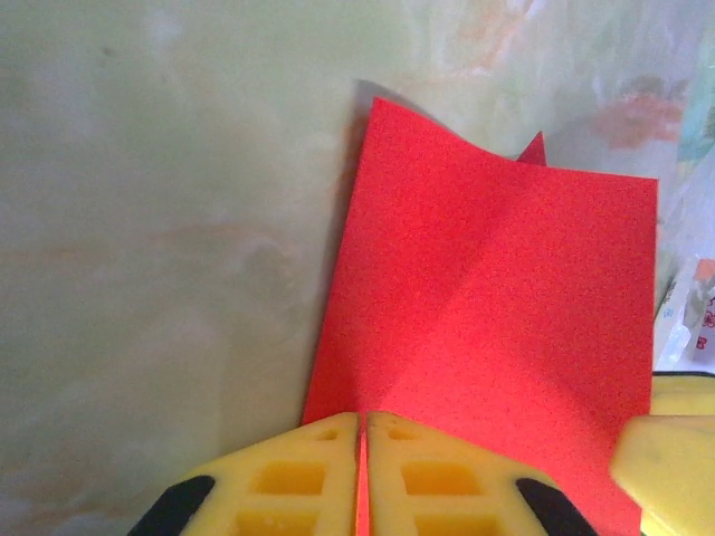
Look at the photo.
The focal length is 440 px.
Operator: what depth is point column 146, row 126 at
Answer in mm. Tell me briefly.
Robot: Point column 146, row 126 has a depth from the camera of 53 millimeters.
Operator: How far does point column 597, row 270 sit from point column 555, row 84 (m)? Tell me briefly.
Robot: A string stretched from point column 555, row 84 to point column 597, row 270 would measure 0.053 meters.
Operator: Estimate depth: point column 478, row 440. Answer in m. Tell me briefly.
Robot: The depth of point column 478, row 440 is 0.111 meters.
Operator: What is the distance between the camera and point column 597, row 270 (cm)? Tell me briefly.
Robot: Along the camera's viewing axis, point column 597, row 270 is 12.0 centimeters out.
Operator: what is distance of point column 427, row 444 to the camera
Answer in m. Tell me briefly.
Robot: Point column 427, row 444 lies at roughly 0.074 meters from the camera.
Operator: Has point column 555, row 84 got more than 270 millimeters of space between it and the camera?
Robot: No.
